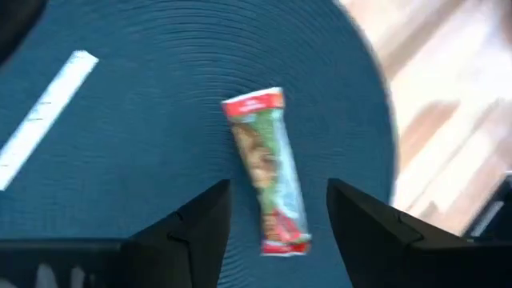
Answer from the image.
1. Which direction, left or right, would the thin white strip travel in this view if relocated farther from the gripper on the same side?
Left.
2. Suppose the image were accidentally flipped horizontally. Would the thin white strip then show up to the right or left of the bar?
Right.
